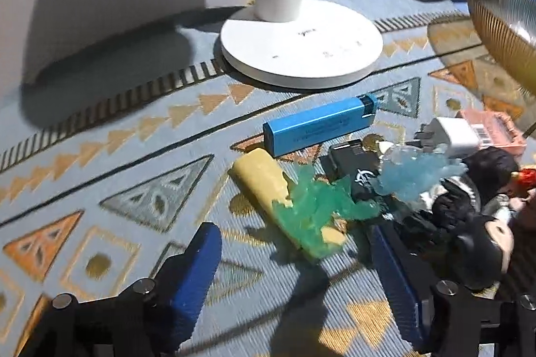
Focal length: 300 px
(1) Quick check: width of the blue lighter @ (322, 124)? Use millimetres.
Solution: 24 millimetres wide.
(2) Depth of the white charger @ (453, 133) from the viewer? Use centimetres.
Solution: About 17.6 centimetres.
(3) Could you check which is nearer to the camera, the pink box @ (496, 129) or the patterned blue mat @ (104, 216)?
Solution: The patterned blue mat is the nearer one.
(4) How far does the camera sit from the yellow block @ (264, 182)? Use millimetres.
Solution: That's 167 millimetres.
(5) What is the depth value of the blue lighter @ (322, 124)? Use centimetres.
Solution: It's roughly 18.7 centimetres from the lens.
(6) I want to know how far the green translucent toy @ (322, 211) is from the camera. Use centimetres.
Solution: I'd estimate 14.6 centimetres.
